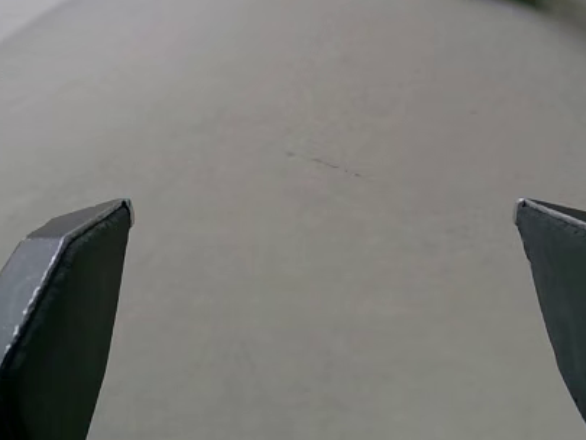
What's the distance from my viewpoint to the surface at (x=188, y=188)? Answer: 20.3 centimeters
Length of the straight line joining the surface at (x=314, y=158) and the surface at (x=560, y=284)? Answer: 14.0 centimeters
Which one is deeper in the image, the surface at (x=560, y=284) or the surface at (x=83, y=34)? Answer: The surface at (x=83, y=34)
